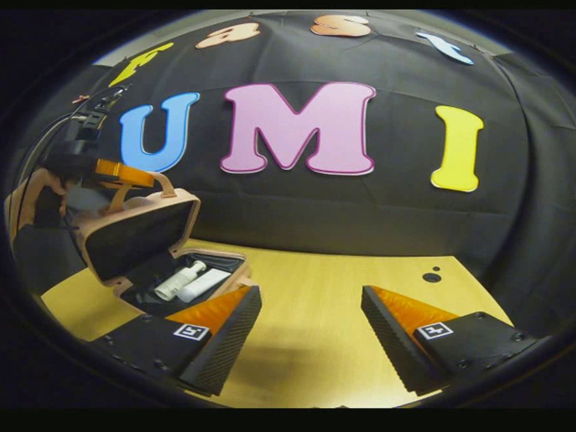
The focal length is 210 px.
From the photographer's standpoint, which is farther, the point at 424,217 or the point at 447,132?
the point at 424,217

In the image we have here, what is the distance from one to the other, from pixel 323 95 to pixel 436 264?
62.4cm

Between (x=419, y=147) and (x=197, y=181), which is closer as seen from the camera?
(x=419, y=147)

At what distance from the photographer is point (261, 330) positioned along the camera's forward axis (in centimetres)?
33.5

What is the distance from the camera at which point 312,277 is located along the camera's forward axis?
0.51m

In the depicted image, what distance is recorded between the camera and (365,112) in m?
0.40

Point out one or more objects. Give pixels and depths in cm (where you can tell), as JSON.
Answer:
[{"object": "wooden table", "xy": [316, 340], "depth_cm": 30.6}, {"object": "black cloth wall", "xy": [348, 222], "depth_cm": 52.4}, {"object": "white tube", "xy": [205, 284], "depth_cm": 45.4}, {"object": "pink suitcase", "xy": [143, 235]}, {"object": "white bottle", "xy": [177, 281], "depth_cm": 43.4}]

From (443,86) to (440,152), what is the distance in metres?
0.23

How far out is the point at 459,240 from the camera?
1.556ft

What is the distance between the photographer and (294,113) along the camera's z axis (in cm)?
43.2

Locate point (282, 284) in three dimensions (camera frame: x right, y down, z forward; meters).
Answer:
(-0.017, 0.190, 0.482)

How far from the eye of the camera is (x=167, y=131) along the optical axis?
49.5 cm

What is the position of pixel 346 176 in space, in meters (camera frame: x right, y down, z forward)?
(0.137, -0.106, 0.461)

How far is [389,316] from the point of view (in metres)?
0.09

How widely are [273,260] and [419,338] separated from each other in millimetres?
550

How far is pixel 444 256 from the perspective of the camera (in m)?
0.52

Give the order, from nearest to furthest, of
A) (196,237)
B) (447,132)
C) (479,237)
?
(447,132), (479,237), (196,237)

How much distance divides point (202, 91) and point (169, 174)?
0.958 feet
